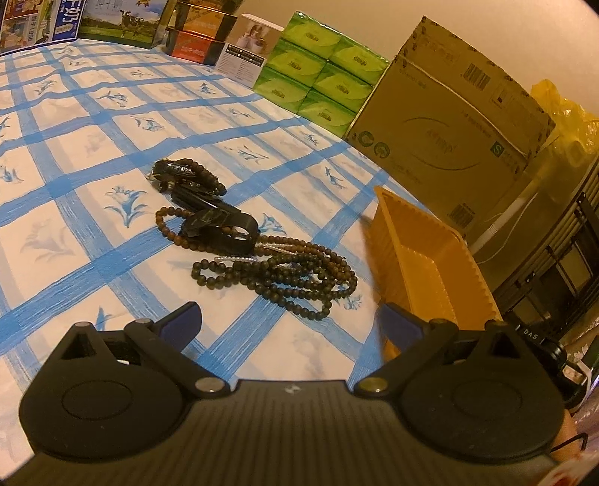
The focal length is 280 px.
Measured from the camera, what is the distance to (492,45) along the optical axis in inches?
26.64

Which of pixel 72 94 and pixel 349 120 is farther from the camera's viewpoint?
pixel 349 120

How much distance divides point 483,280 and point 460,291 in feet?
0.139

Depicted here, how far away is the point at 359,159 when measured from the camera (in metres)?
0.619

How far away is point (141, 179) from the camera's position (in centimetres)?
27.5

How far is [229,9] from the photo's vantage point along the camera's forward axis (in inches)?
22.35

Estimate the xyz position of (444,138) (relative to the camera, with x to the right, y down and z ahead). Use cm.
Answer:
(34.8, -22.4, 53.9)

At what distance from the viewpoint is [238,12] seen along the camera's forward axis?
1.941 ft

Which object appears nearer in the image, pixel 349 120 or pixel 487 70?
pixel 487 70

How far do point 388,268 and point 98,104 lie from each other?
0.487m

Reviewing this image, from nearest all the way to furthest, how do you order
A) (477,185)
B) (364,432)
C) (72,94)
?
(364,432), (72,94), (477,185)

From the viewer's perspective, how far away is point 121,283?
7.53 inches

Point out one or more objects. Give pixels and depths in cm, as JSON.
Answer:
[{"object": "ribbed yellow plastic tray", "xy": [423, 261], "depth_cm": 44.1}]

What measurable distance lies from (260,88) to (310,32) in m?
0.191

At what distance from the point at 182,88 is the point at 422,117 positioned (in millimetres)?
528

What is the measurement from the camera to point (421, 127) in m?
0.558

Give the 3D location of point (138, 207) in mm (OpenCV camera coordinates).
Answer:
(-154, -30, 249)

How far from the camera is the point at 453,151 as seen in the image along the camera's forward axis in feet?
1.771
